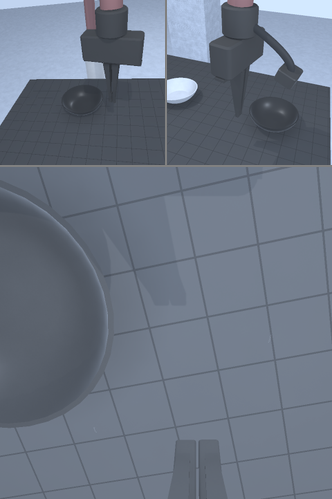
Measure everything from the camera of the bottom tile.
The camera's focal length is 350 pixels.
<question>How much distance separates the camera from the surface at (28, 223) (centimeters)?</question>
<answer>19.5 cm</answer>
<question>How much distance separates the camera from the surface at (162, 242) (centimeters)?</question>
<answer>20.4 cm</answer>
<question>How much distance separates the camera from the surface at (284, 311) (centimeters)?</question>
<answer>21.0 cm</answer>
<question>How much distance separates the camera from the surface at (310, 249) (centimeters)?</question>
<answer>19.6 cm</answer>
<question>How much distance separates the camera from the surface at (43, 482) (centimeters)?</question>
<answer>27.0 cm</answer>
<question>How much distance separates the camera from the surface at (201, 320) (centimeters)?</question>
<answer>21.7 cm</answer>
